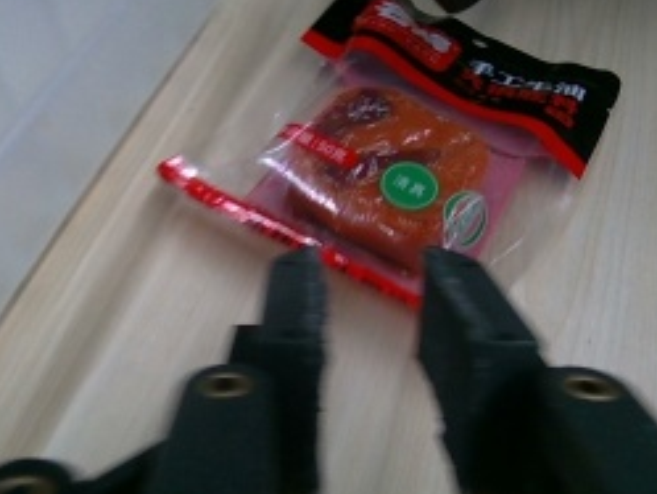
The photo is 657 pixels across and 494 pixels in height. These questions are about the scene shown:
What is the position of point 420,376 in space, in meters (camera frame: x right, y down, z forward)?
(0.026, 0.037, 0.162)

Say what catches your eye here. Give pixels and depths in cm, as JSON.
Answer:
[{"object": "packet", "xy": [397, 167], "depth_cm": 17.9}]

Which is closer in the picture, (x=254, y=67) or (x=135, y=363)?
(x=135, y=363)

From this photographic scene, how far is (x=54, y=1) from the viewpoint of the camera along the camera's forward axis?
245 millimetres

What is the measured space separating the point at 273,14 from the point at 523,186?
0.13 metres

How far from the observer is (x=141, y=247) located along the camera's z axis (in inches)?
7.07

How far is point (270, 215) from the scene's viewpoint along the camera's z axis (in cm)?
18.0

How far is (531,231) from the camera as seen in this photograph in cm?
19.3

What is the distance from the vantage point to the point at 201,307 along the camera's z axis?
16.9 centimetres

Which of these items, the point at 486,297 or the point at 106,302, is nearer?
the point at 486,297

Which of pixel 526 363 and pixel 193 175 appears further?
pixel 193 175

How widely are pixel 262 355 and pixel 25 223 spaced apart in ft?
0.37

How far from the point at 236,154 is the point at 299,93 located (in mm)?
39

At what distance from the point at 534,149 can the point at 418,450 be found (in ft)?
0.37

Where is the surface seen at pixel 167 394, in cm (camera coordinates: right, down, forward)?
(-4.4, 4.0, 15.4)

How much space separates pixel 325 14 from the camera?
9.29 inches

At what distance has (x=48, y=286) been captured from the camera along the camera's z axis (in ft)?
0.56

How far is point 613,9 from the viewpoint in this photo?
0.875 ft
